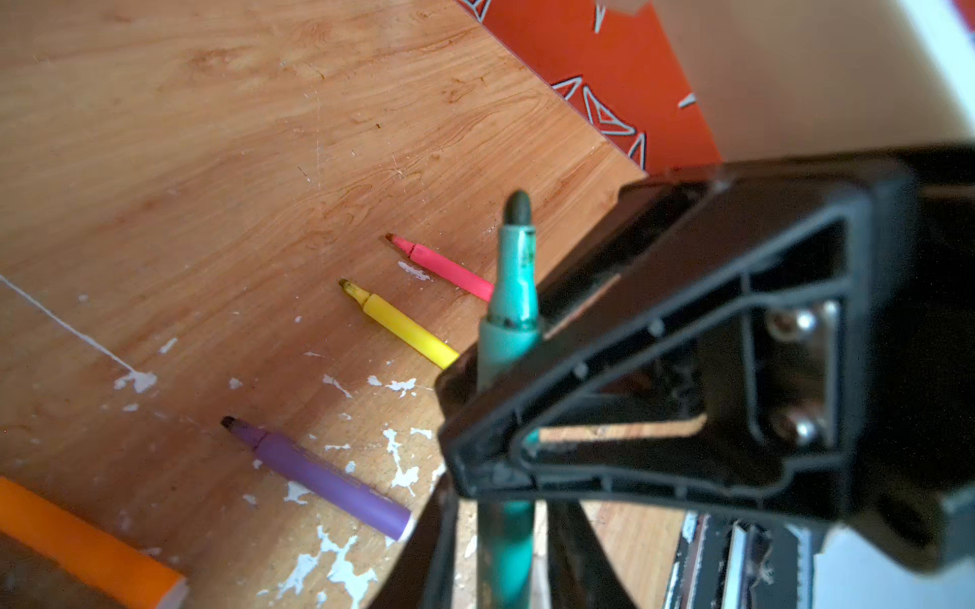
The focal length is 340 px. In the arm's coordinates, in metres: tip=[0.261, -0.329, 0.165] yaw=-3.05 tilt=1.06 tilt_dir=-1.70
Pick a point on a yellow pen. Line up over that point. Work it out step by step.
Yellow pen: at (431, 347)
Spot straight below the gripper: (493, 490)
Error right in the image ≈ 0.004 m
Error up in the image ≈ 0.095 m
Image right, in the arm's axes = (cos(yaw), sin(yaw)) = (cos(-3.05), sin(-3.05)) = (-0.996, -0.091)
Image up, in the arm's axes = (-sin(yaw), cos(yaw)) = (0.091, -0.996)
Move = error right × image right + error up × image up = 0.004 × (-0.996, -0.091) + 0.095 × (0.091, -0.996) = (0.005, -0.095) m
Target = tip + move = (0.261, -0.329) + (0.005, -0.095) = (0.266, -0.424) m
Length of the move = √(0.005² + (-0.095)²) = 0.095 m
Lined up already (within 0.02 m)? 0.095 ≥ 0.02, so no
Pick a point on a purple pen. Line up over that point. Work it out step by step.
Purple pen: at (282, 455)
Spot straight below the gripper: (493, 490)
Error right in the image ≈ -0.075 m
Error up in the image ≈ 0.023 m
Image right, in the arm's axes = (cos(yaw), sin(yaw)) = (cos(-3.05), sin(-3.05)) = (-0.996, -0.091)
Image up, in the arm's axes = (-sin(yaw), cos(yaw)) = (0.091, -0.996)
Move = error right × image right + error up × image up = -0.075 × (-0.996, -0.091) + 0.023 × (0.091, -0.996) = (0.077, -0.016) m
Target = tip + move = (0.261, -0.329) + (0.077, -0.016) = (0.338, -0.345) m
Length of the move = √(0.077² + (-0.016)²) = 0.079 m
Lined up already (within 0.02 m)? 0.079 ≥ 0.02, so no
